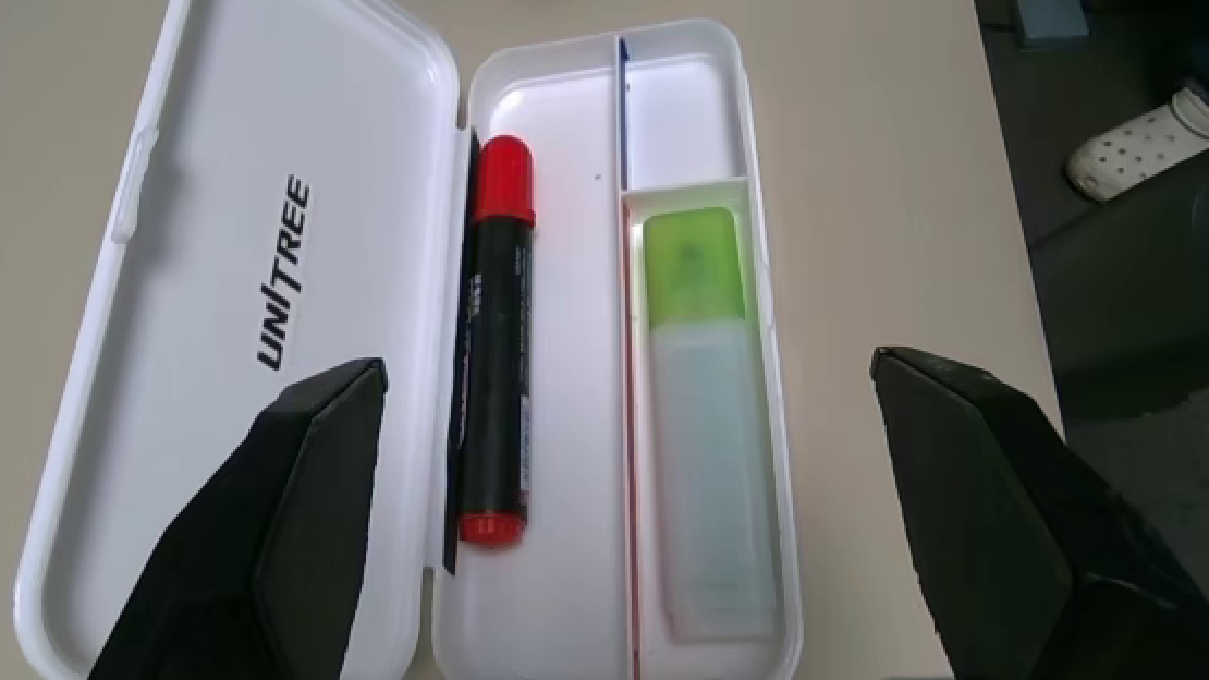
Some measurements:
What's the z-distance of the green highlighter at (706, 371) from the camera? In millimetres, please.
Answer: 232
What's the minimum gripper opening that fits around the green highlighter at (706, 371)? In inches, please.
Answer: 1.1
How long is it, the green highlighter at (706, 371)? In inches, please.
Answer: 4.6
